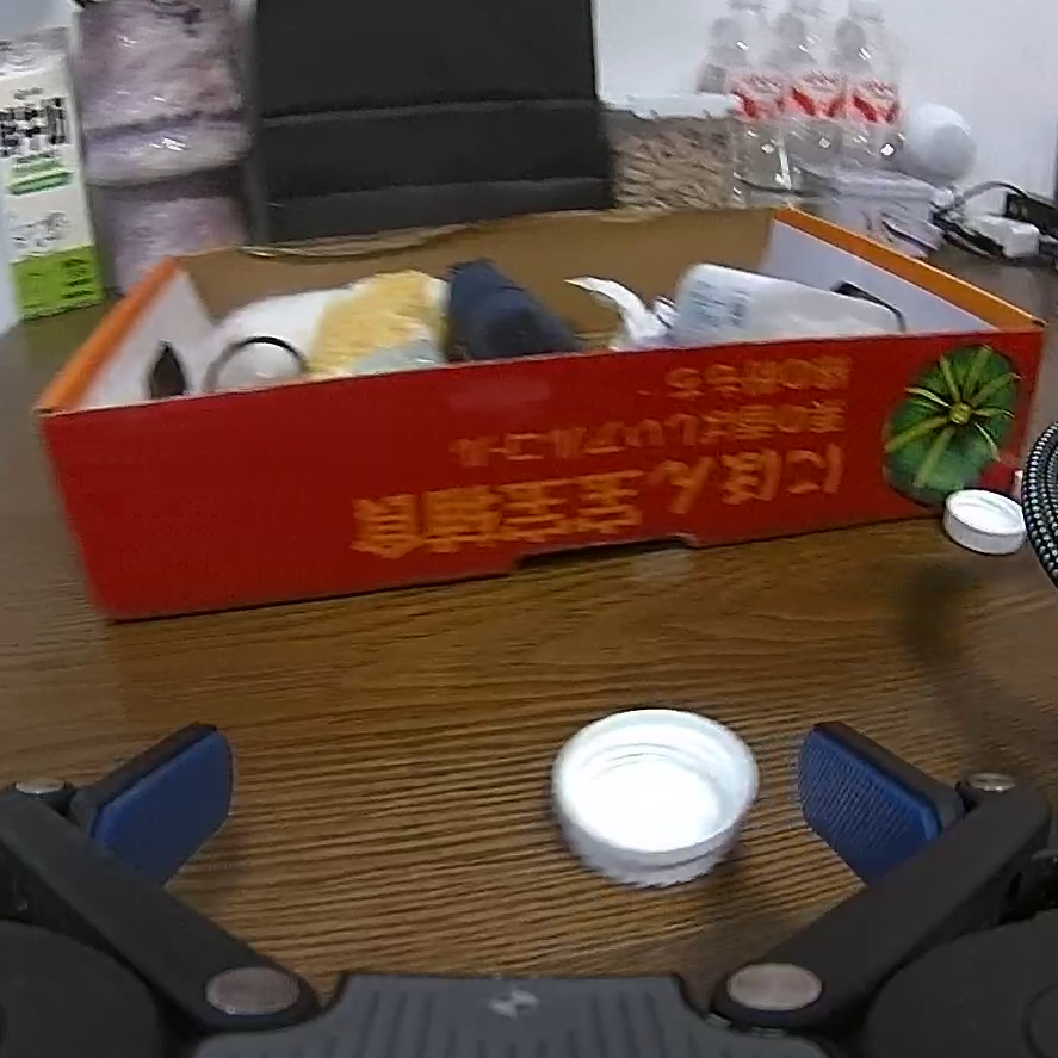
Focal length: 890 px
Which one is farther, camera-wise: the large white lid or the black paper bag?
the black paper bag
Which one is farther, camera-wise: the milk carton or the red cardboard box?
the milk carton
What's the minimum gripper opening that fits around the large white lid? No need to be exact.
42 mm
